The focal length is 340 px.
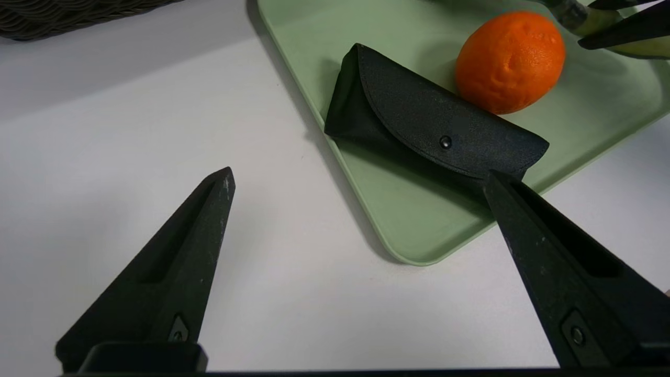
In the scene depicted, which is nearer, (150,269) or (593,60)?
(150,269)

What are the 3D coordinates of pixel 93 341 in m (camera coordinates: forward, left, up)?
(0.061, 0.044, -0.028)

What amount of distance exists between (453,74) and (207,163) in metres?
0.224

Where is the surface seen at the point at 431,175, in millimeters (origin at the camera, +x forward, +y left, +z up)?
(256, -74, 11)

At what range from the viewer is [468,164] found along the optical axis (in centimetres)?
24.5

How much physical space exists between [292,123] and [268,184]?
0.052m

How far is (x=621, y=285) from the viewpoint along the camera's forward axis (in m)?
0.073

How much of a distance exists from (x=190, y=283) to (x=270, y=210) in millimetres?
166

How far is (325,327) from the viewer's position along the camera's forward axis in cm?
24.0

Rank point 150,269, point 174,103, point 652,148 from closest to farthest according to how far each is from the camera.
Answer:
point 150,269, point 174,103, point 652,148

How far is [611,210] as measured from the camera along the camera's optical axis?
1.039 ft

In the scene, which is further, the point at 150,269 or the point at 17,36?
the point at 17,36

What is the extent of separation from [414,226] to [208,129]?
17.4 centimetres

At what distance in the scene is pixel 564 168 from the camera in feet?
1.014

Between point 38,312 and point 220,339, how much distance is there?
0.361 ft

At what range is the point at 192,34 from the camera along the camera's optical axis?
10.31 inches

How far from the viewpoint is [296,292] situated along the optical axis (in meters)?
0.240

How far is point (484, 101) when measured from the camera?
26.5cm

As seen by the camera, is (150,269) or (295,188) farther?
(295,188)

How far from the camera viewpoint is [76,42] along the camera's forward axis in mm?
241

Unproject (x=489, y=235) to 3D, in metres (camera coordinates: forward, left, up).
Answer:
(0.283, -0.131, -0.038)

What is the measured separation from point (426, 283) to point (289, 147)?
149mm

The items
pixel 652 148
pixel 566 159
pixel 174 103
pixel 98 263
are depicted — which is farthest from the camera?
pixel 652 148
